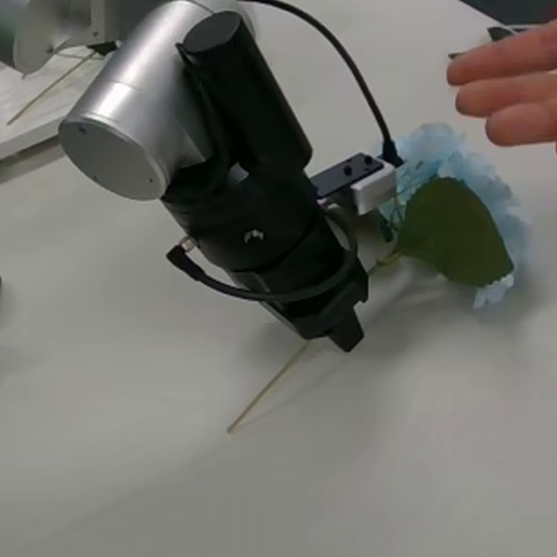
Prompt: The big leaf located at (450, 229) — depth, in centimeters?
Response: 52.0

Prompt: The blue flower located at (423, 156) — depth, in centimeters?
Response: 56.7

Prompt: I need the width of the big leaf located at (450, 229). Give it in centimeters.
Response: 9.0

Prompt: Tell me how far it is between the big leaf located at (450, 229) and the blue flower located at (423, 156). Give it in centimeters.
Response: 7.4

